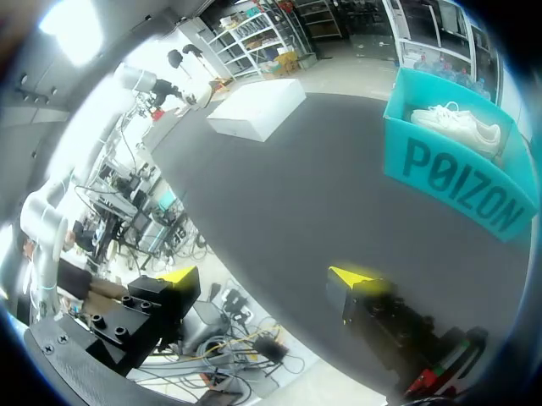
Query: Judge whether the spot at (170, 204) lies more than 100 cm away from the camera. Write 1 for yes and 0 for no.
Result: 1
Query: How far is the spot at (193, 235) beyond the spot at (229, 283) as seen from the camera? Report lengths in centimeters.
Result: approximately 59 cm
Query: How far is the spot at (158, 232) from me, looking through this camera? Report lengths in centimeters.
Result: approximately 176 cm
